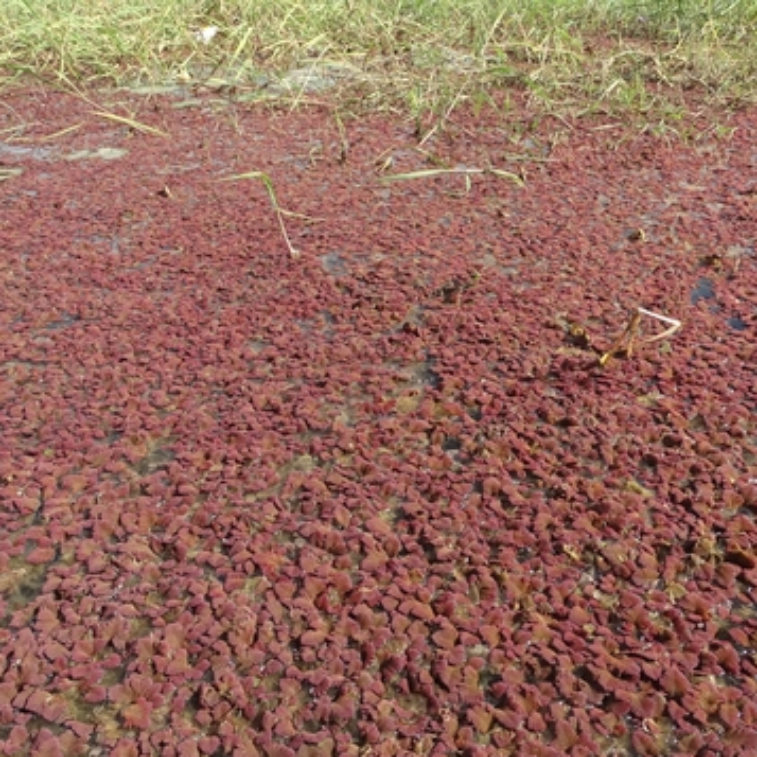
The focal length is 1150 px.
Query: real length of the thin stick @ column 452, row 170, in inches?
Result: 11.2 inches
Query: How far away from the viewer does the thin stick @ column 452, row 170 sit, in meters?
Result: 2.214 meters
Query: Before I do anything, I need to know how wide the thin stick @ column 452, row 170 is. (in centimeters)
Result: 0.8 centimeters
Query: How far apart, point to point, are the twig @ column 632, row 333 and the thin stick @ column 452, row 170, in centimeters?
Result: 65.1 centimeters
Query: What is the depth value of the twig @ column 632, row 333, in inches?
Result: 67.7 inches
